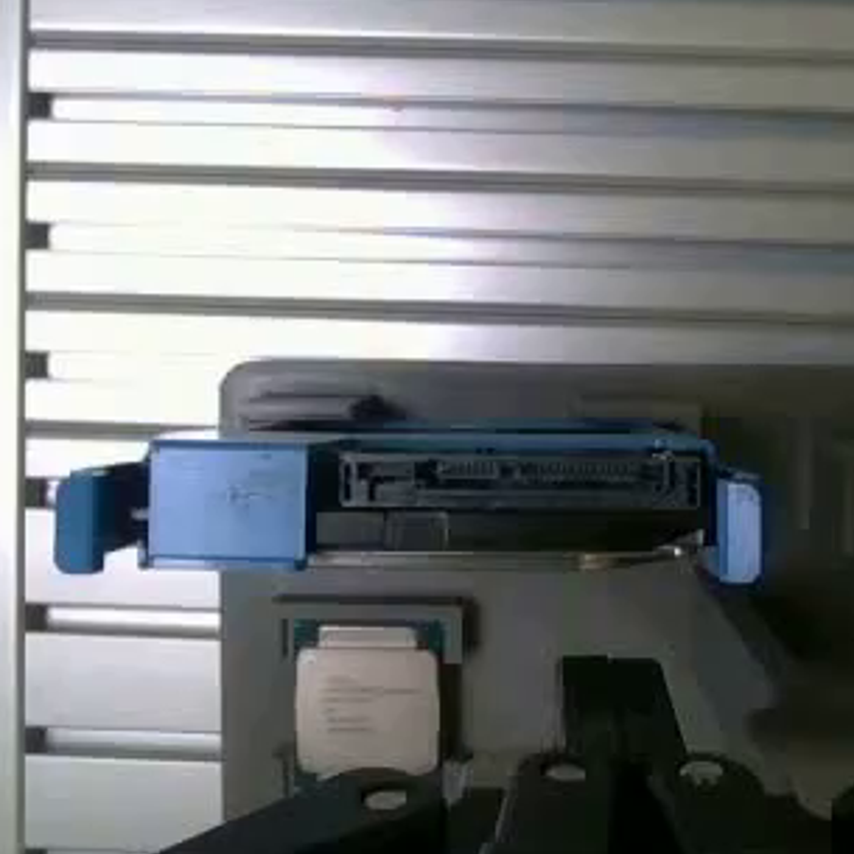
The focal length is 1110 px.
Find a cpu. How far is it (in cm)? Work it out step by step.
Position in the image: (376, 701)
Edges: (295, 701), (441, 701)
Size in pixels = 441 - 295 = 146 px
Physical size: about 4.3 cm
Distance = focal length * physical size / size in pixels = 1110 * 4.3 / 146 = 32.7 cm
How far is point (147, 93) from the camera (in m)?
0.336
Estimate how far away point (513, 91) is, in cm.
33.3
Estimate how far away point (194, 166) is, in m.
0.337
